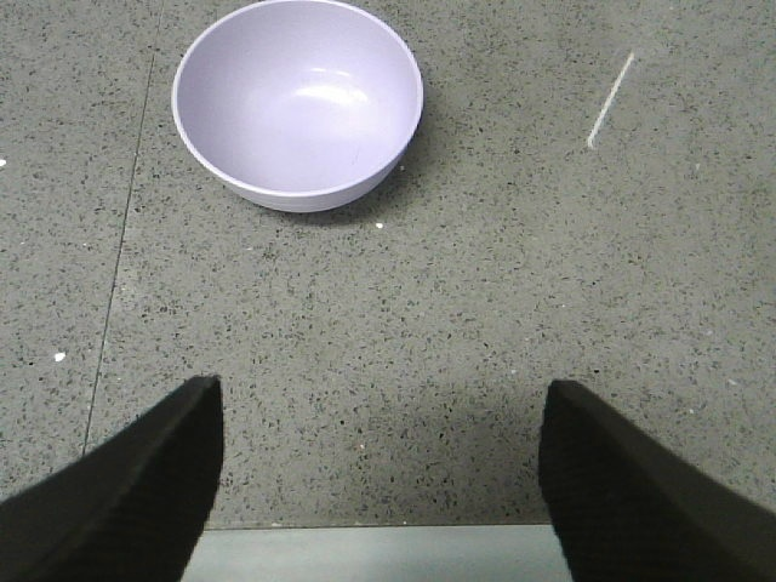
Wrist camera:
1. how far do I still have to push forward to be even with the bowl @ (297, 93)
0.287 m
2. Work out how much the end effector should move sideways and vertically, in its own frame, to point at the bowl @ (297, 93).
left by 0.052 m / up by 0.039 m
